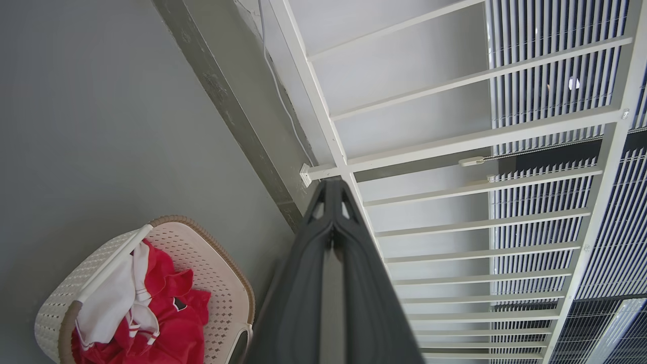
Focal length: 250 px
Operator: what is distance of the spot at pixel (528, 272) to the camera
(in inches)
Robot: About 42.6 in
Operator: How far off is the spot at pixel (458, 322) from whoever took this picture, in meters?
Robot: About 1.349 m
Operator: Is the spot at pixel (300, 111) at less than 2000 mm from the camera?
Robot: Yes
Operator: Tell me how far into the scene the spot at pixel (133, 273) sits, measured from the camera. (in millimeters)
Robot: About 375 mm
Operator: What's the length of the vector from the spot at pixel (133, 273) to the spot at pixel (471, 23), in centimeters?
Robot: About 108.4 cm
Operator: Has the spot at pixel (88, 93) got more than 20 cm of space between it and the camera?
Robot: Yes
